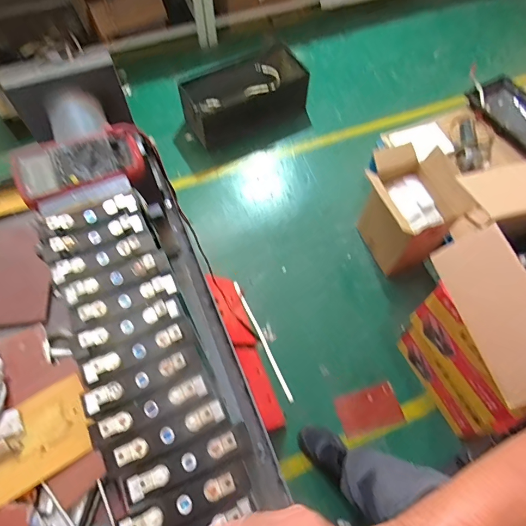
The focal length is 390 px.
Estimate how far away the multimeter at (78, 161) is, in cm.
58.4
